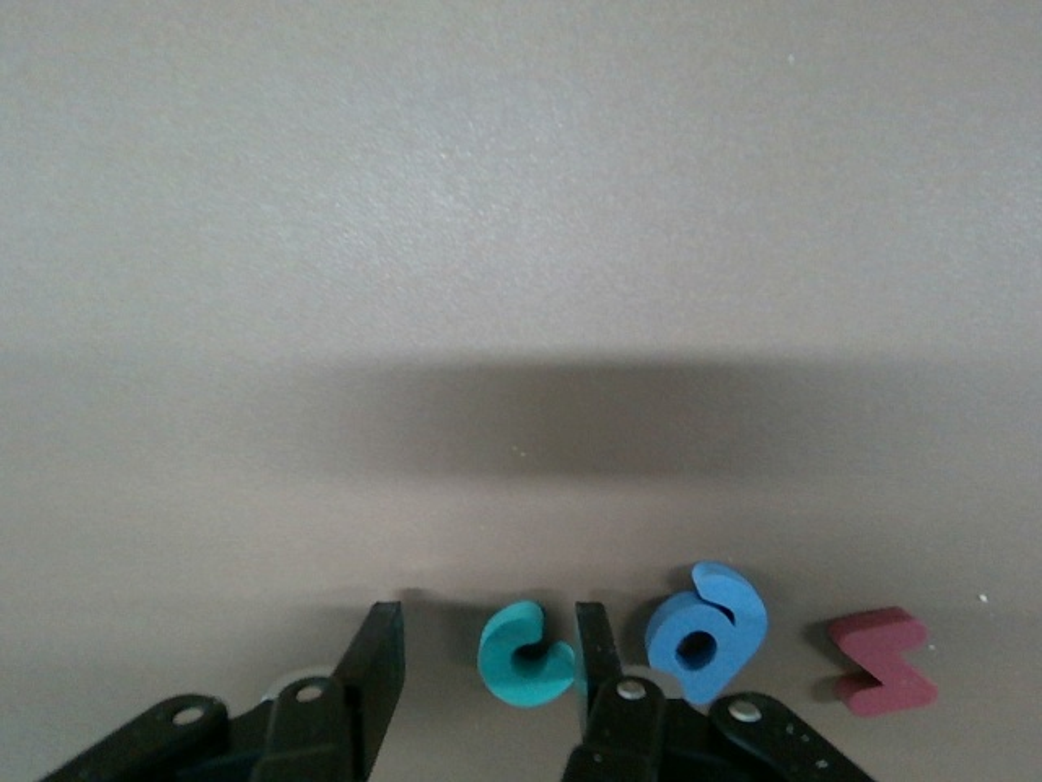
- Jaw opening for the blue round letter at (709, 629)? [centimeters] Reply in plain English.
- The true width of the blue round letter at (709, 629) is 3.2cm.
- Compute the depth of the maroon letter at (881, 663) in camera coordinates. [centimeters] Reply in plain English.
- The camera sees the maroon letter at (881, 663) at a depth of 15.9cm.
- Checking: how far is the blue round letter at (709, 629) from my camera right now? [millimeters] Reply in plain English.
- Along the camera's viewing axis, the blue round letter at (709, 629) is 158mm out.
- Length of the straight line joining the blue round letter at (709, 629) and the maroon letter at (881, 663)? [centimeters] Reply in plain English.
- The distance of the blue round letter at (709, 629) from the maroon letter at (881, 663) is about 4.6cm.
